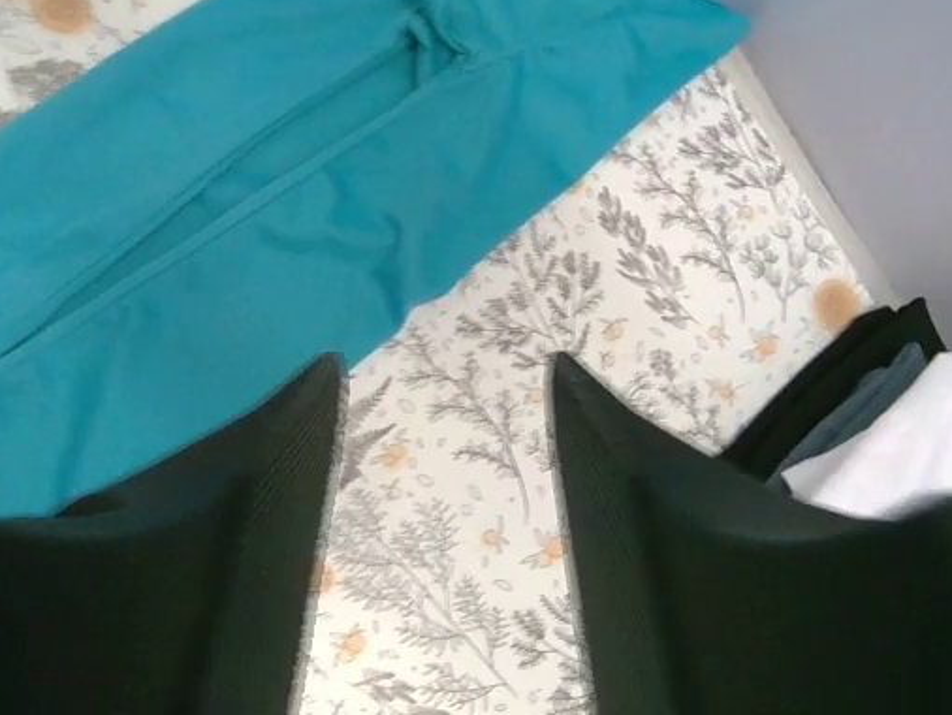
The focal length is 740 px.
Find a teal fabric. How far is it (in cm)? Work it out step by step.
Pixel: (234, 206)
Edge pixels: (165, 25), (374, 347)
Span in pixels = √((374 − 165)² + (347 − 25)²) = 384 px
Actual span ≈ 22.3 cm
Depth = focal length × actual span / span in pixels = 740 × 22.3 / 384 = 43.0 cm
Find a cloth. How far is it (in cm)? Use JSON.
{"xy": [945, 441], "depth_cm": 44.5}
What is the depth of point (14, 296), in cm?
39.0
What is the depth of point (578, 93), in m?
0.484
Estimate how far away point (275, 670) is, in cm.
9.4
